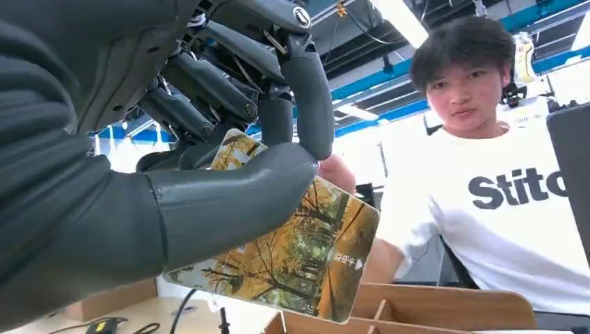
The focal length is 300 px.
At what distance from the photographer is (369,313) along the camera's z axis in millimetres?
247
